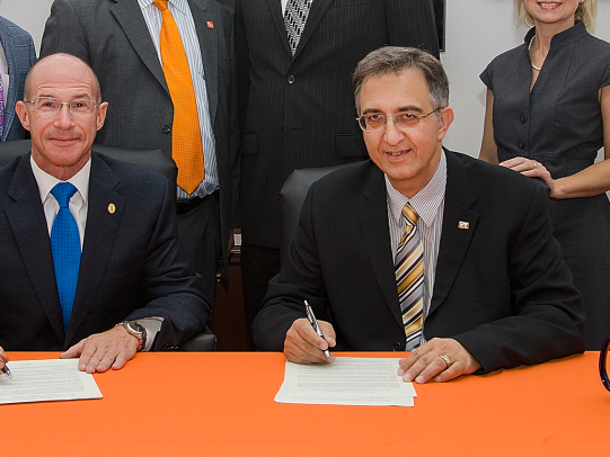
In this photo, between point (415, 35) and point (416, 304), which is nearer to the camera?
point (416, 304)

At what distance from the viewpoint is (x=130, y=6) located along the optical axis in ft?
8.66

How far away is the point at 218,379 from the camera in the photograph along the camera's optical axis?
1.54 m

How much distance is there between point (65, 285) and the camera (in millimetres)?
1984

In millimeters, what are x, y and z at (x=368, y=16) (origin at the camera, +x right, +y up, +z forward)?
(186, 628, 2613)

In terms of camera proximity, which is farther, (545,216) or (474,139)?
(474,139)

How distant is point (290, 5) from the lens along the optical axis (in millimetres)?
2655

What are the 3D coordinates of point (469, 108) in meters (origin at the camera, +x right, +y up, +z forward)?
(0.69, 0.51, 3.79)

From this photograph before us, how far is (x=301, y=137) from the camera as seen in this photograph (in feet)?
8.66

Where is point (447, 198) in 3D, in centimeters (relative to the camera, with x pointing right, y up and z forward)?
(31, 7, 196)

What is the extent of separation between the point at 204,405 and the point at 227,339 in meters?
2.28

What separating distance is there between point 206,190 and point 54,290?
880 millimetres

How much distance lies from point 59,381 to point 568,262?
158 centimetres

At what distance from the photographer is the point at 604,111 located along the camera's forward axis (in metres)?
2.64

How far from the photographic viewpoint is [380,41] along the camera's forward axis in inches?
104

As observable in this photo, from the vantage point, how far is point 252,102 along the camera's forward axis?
2.73 metres

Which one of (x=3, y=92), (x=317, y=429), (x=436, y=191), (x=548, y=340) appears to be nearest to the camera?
(x=317, y=429)

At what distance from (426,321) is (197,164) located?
1.05 metres

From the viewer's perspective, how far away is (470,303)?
1.90m

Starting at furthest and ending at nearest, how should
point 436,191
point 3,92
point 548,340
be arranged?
point 3,92, point 436,191, point 548,340

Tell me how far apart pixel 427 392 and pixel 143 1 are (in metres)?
1.68

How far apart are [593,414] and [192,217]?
1.56m
